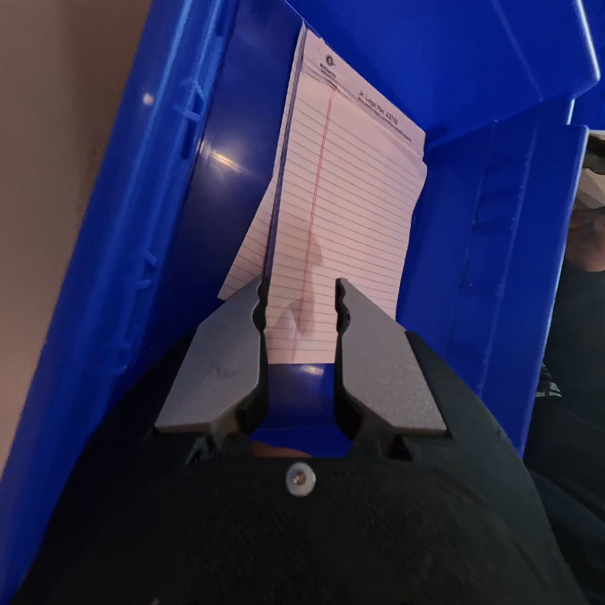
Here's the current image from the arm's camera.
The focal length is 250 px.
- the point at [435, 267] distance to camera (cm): 20
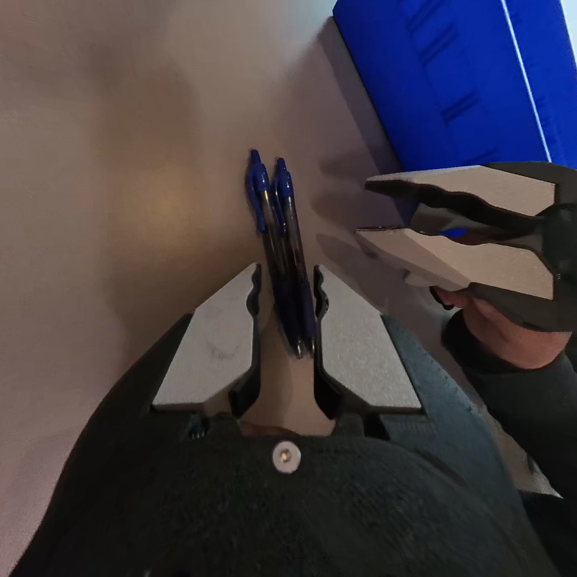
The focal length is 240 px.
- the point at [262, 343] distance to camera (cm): 16
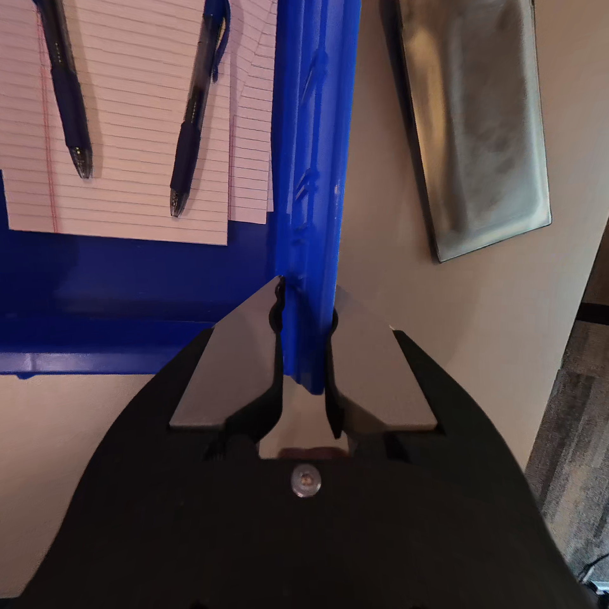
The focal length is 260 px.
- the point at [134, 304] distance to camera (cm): 18
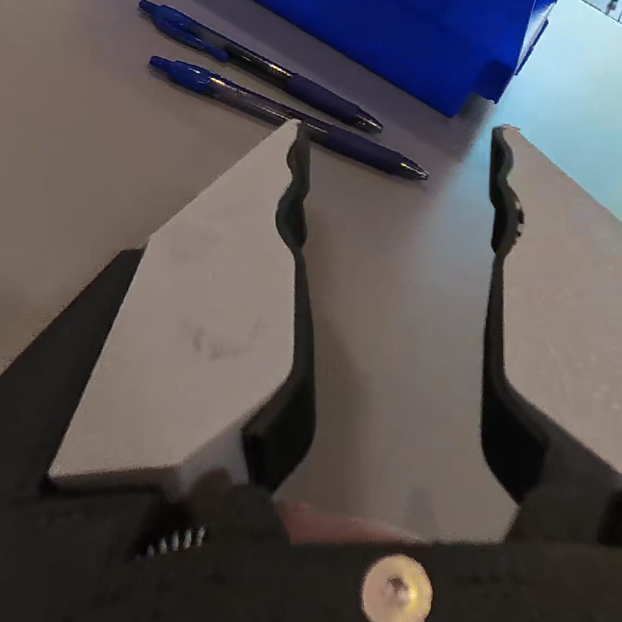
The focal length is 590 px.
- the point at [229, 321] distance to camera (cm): 8
